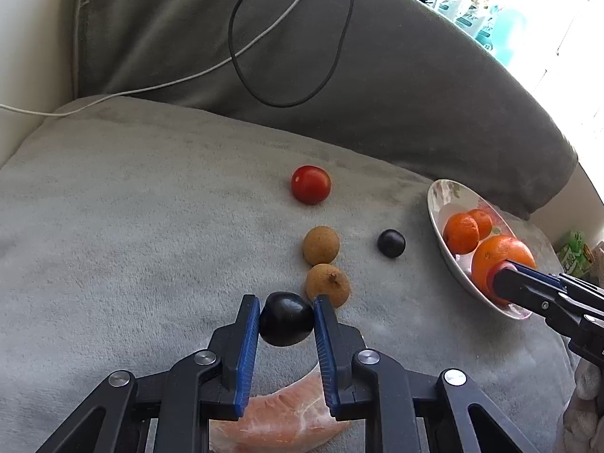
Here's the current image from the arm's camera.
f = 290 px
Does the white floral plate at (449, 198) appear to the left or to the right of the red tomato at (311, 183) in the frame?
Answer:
right
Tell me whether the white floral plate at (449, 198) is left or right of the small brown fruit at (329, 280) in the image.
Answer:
right
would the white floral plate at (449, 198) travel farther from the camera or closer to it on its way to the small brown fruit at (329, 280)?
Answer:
closer
